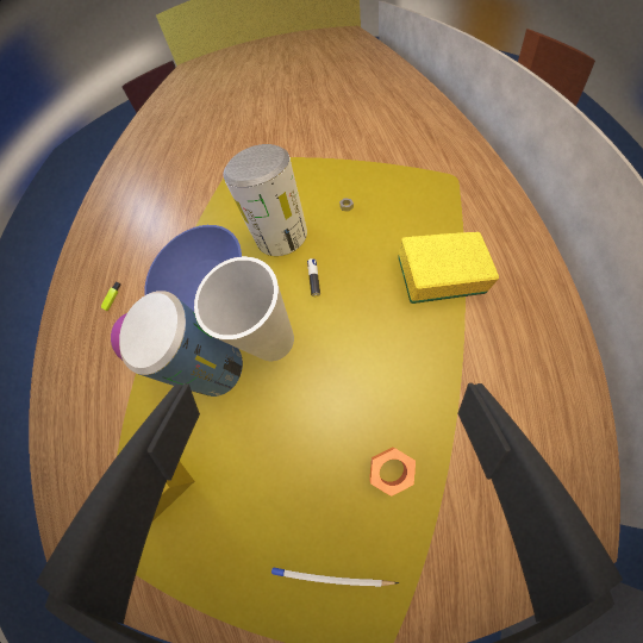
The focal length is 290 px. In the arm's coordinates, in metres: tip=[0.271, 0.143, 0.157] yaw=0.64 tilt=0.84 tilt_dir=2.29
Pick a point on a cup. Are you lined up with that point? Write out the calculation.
Cup: pixel (243, 306)
Spot straight below the gripper: (344, 418)
Error right in the image ≈ -0.093 m
Error up in the image ≈ 0.100 m
Image right, in the arm's axes = (cos(yaw), sin(yaw)) = (cos(0.64), sin(0.64)) = (0.802, 0.597)
Image up, in the arm's axes = (-sin(yaw), cos(yaw)) = (-0.597, 0.802)
Move = error right × image right + error up × image up = -0.093 × (0.802, 0.597) + 0.100 × (-0.597, 0.802) = (-0.134, 0.025) m
Goal = tip + move = (0.271, 0.143) + (-0.134, 0.025) = (0.137, 0.168) m
Distance to move = √((-0.134)² + 0.025²) = 0.136 m
Lined up (within 0.02 m)? 0.136 ≥ 0.02, so no
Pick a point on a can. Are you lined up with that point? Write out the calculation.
Can: pixel (176, 347)
Spot straight below the gripper: (344, 418)
Error right in the image ≈ -0.109 m
Error up in the image ≈ 0.040 m
Image right, in the arm's axes = (cos(yaw), sin(yaw)) = (cos(0.64), sin(0.64)) = (0.802, 0.597)
Image up, in the arm's axes = (-sin(yaw), cos(yaw)) = (-0.597, 0.802)
Move = error right × image right + error up × image up = -0.109 × (0.802, 0.597) + 0.040 × (-0.597, 0.802) = (-0.111, -0.033) m
Goal = tip + move = (0.271, 0.143) + (-0.111, -0.033) = (0.160, 0.110) m
Distance to move = √((-0.111)² + (-0.033)²) = 0.116 m
Lined up (within 0.02 m)? 0.116 ≥ 0.02, so no
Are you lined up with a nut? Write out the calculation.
Nut: pixel (401, 480)
Spot straight below the gripper: (344, 418)
Error right in the image ≈ 0.051 m
Error up in the image ≈ -0.060 m
Image right, in the arm's axes = (cos(yaw), sin(yaw)) = (cos(0.64), sin(0.64)) = (0.802, 0.597)
Image up, in the arm's axes = (-sin(yaw), cos(yaw)) = (-0.597, 0.802)
Move = error right × image right + error up × image up = 0.051 × (0.802, 0.597) + (-0.060) × (-0.597, 0.802) = (0.077, -0.018) m
Goal = tip + move = (0.271, 0.143) + (0.077, -0.018) = (0.348, 0.125) m
Distance to move = √(0.077² + (-0.018)²) = 0.079 m
Lined up (within 0.02 m)? 0.079 ≥ 0.02, so no
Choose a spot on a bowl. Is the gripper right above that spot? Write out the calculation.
Bowl: pixel (191, 261)
Spot straight below the gripper: (344, 418)
Error right in the image ≈ -0.194 m
Error up in the image ≈ 0.188 m
Image right, in the arm's axes = (cos(yaw), sin(yaw)) = (cos(0.64), sin(0.64)) = (0.802, 0.597)
Image up, in the arm's axes = (-sin(yaw), cos(yaw)) = (-0.597, 0.802)
Move = error right × image right + error up × image up = -0.194 × (0.802, 0.597) + 0.188 × (-0.597, 0.802) = (-0.268, 0.035) m
Goal = tip + move = (0.271, 0.143) + (-0.268, 0.035) = (0.003, 0.178) m
Distance to move = √((-0.268)² + 0.035²) = 0.270 m
Lined up (within 0.02 m)? 0.270 ≥ 0.02, so no
